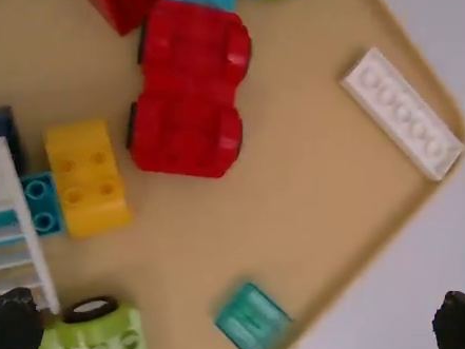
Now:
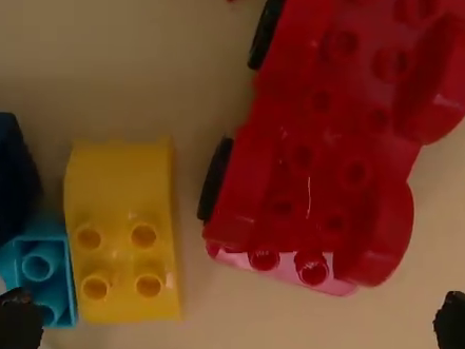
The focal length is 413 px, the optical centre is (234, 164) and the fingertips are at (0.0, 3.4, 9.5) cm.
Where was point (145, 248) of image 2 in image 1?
[101, 164]
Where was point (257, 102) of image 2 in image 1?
[145, 78]
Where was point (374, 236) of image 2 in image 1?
[222, 130]
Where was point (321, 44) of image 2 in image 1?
[170, 45]
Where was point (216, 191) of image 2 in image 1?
[132, 130]
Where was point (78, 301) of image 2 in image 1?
[63, 210]
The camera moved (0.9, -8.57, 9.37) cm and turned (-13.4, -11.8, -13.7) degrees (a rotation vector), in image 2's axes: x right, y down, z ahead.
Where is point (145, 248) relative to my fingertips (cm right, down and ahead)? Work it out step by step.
In image 1: (101, 164)
Lens distortion: small
With the camera's turn undone = (101, 164) rotated by (13.4, 11.8, 13.7) degrees = (202, 47)
Shift in y = 47 - 248 = -201 px
Pixels from centre = 47 - 164 = -117 px
Depth = (focal length * move down - pixels from centre * move ahead) / shift = (413 * (-8.57) - (-117) * 9.37) / (-201) = (-3539.41 - (-1096.29)) / (-201) = -2443.12 / (-201) = 12.2 cm
Right of the camera = (x - centre x) * depth / focal length = (145 - 234) * 12.2 / 413 = -2.6 cm
Down from the camera = (y - centre y) * depth / focal length = (248 - 164) * 12.2 / 413 = 2.5 cm
From the fingertips = (right, down, depth) - fingertips = (-2.6, 2.5, 12.2) - (0.0, 3.4, 9.5) = (-2.6, -0.9, 2.7) cm
Is that point where the fingertips would close? no
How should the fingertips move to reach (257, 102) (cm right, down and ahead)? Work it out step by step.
In image 1: (145, 78)
Lens distortion: small
With the camera's turn undone = (145, 78) rotated by (13.4, 11.8, 13.7) degrees = (264, -37)
Shift in y = -37 - 102 = -139 px
Pixels from centre = -37 - 164 = -201 px
Depth = (focal length * move down - pixels from centre * move ahead) / shift = (413 * (-8.57) - (-201) * 9.37) / (-139) = (-3539.41 - (-1883.37)) / (-139) = -1656.04 / (-139) = 11.9 cm
Right of the camera = (x - centre x) * depth / focal length = (257 - 234) * 11.9 / 413 = 0.7 cm
Down from the camera = (y - centre y) * depth / focal length = (102 - 164) * 11.9 / 413 = -1.8 cm
From the fingertips = (right, down, depth) - fingertips = (0.7, -1.8, 11.9) - (0.0, 3.4, 9.5) = (0.7, -5.2, 2.4) cm
Is that point where the fingertips would close? no
